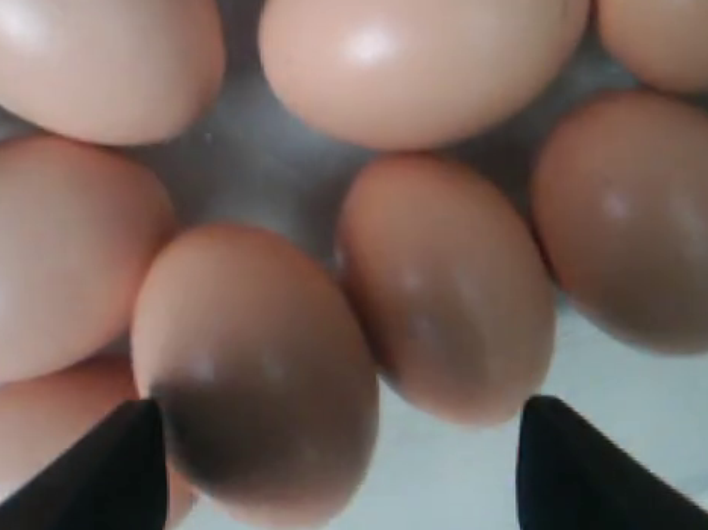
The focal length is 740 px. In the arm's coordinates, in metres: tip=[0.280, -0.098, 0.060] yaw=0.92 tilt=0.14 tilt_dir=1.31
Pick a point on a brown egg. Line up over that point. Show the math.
Brown egg: pixel (657, 214)
Going straight down, the gripper lands at: (341, 450)
Gap right in the image ≈ 0.055 m
Gap up in the image ≈ 0.035 m
Image right, in the arm's axes = (cos(yaw), sin(yaw)) = (cos(0.92), sin(0.92)) = (0.606, 0.796)
Image up, in the arm's axes = (-sin(yaw), cos(yaw)) = (-0.796, 0.606)
Move = gap right × image right + gap up × image up = 0.055 × (0.606, 0.796) + 0.035 × (-0.796, 0.606) = (0.005, 0.065) m
Goal = tip + move = (0.280, -0.098) + (0.005, 0.065) = (0.285, -0.033) m
Distance to move = √(0.005² + 0.065²) = 0.065 m
Lined up to begin with (within 0.02 m)? 0.065 ≥ 0.02, so no
